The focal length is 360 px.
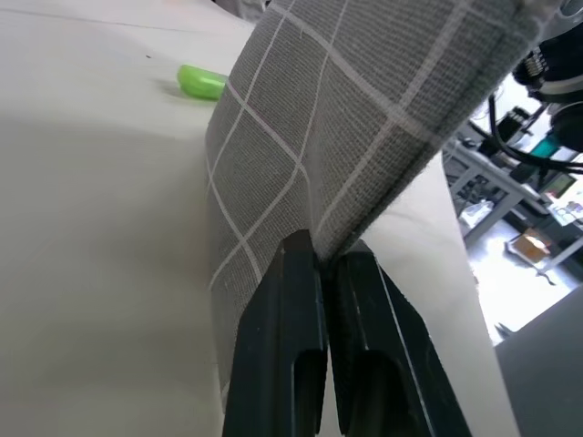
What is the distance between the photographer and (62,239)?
12.7cm

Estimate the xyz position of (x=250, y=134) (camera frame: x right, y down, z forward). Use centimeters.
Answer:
(-1.5, -3.4, 14.0)

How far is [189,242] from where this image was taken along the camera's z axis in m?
0.151

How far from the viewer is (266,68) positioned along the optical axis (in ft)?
0.458

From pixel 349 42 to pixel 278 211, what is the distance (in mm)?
51

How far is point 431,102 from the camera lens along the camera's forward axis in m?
0.061

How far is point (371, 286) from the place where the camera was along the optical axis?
6.6 cm

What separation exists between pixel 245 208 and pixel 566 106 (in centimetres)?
29.4

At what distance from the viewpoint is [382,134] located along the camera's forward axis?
67mm

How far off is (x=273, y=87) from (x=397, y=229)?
19.7cm

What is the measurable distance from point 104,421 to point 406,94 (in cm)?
10.5

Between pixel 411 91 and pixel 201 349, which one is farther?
pixel 201 349

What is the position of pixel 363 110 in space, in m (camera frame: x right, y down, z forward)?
(0.015, -0.022, 0.073)

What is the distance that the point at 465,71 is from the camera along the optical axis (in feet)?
0.193

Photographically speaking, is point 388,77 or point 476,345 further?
point 476,345

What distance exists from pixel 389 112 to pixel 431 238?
0.275 m

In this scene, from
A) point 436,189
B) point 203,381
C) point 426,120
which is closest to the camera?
point 426,120

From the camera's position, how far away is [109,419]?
0.304 feet

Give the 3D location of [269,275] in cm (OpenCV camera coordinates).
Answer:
(-0.4, 1.1, 7.0)

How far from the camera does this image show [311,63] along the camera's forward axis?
108 millimetres

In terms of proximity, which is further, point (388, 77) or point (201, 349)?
point (201, 349)

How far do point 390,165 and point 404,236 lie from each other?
24.1cm

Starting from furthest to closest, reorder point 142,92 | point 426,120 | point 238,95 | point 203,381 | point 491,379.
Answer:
point 142,92 → point 491,379 → point 238,95 → point 203,381 → point 426,120
